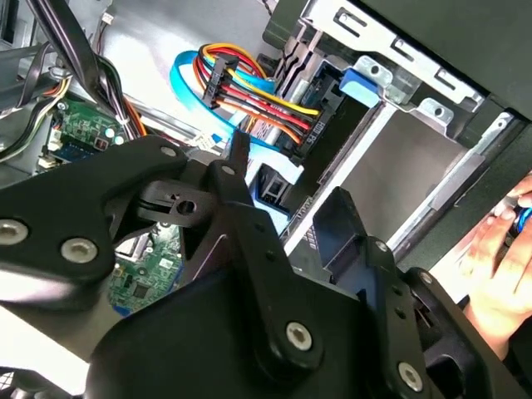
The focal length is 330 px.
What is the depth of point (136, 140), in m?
0.102
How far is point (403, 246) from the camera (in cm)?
16.6
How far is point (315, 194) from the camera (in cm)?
17.1
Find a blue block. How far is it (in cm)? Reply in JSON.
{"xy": [359, 87], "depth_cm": 13.4}
